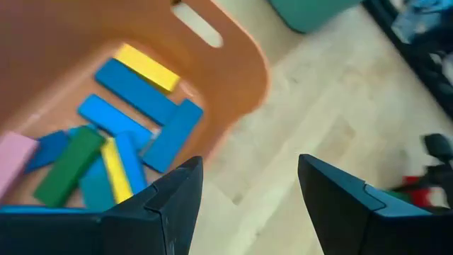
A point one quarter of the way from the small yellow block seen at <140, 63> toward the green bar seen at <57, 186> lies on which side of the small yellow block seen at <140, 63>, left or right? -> left
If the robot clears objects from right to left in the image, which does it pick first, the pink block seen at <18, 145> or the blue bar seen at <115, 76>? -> the blue bar
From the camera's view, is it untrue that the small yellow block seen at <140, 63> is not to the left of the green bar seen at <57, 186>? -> no
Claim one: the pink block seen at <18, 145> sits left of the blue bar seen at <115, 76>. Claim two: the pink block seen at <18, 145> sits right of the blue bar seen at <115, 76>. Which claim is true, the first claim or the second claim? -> the first claim
